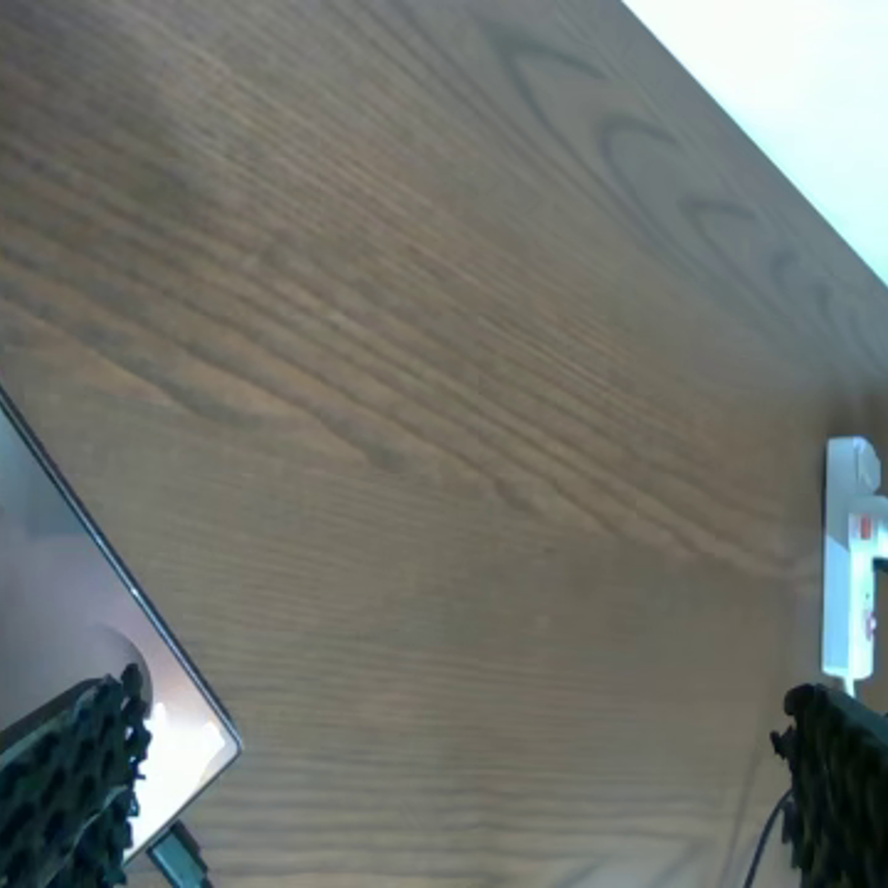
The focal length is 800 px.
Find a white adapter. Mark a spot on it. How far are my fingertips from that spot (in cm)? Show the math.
Where the fingertips would meet: at (476, 729), depth ~ 9.5 cm
White adapter: at (859, 514), depth ~ 67.3 cm
Ahead = object depth - fingertip depth = 67.3 - 9.5 = 57.8 cm
Right of the fingertips ~ 31.6 cm
Down from the fingertips ~ 2.4 cm
Distance = sqrt(ahead**2 + right**2 + down**2) = sqrt(57.8**2 + 31.6**2 + 2.4**2) = 65.9 cm
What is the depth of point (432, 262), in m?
0.390
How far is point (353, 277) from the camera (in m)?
0.356
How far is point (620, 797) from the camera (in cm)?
46.7
